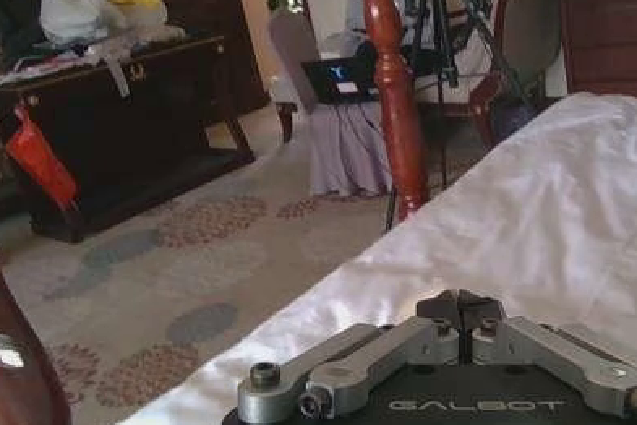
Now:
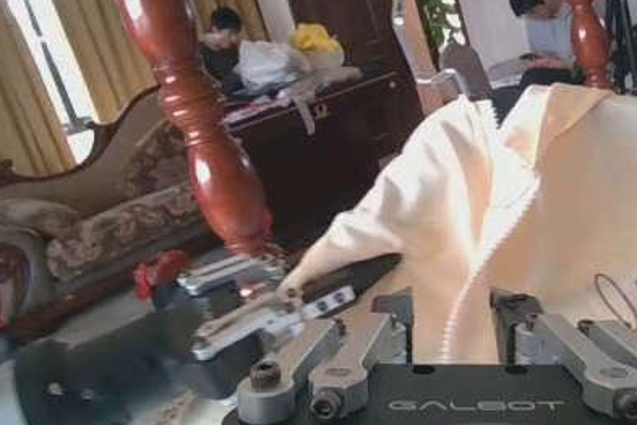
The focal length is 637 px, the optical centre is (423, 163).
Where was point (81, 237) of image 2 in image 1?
out of view
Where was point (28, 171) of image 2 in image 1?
out of view
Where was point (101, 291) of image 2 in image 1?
out of view
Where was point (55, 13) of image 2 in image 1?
out of view
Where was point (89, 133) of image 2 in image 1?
out of view
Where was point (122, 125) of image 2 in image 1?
out of view
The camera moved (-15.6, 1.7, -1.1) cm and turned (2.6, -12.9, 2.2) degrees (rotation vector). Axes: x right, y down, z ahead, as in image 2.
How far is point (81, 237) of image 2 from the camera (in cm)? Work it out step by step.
Same point in image 1: out of view, so can't triangulate
Estimated depth ≈ 334.4 cm
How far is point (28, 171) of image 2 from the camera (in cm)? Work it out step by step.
Same point in image 1: out of view, so can't triangulate
Estimated depth ≈ 418.0 cm
